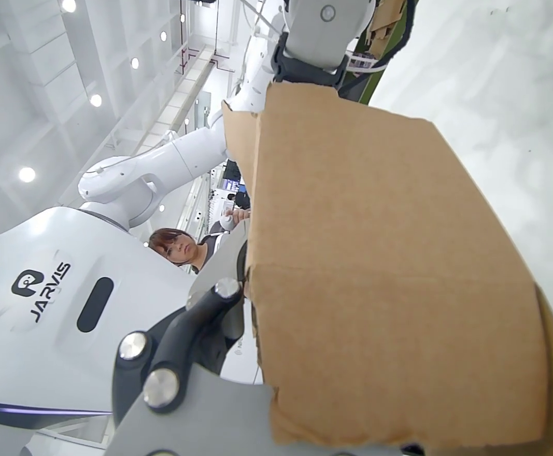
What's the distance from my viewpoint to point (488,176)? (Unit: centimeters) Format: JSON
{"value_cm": 23.8}
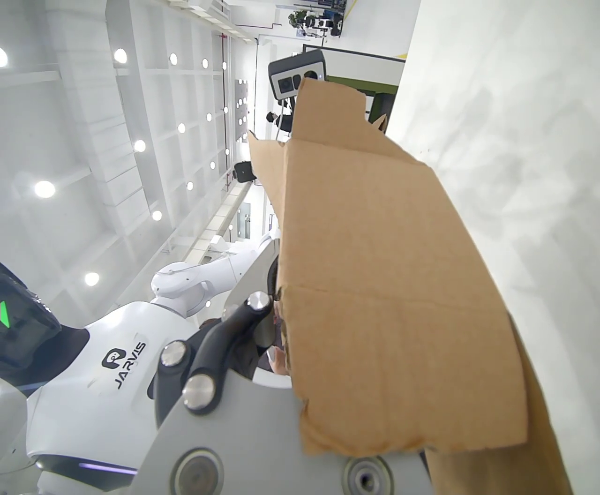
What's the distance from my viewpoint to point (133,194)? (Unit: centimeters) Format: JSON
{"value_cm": 447.9}
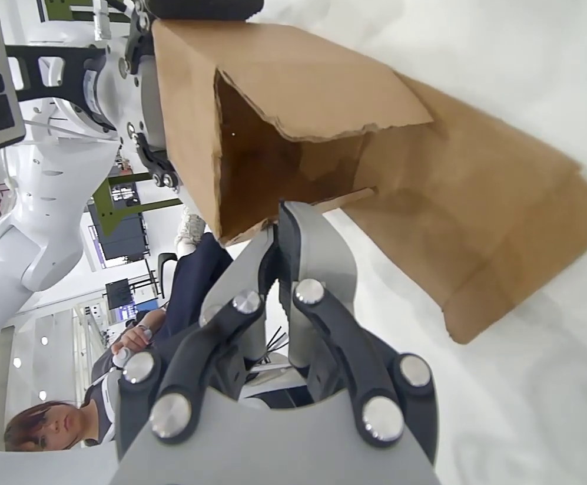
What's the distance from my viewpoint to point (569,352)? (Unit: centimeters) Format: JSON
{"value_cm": 9.3}
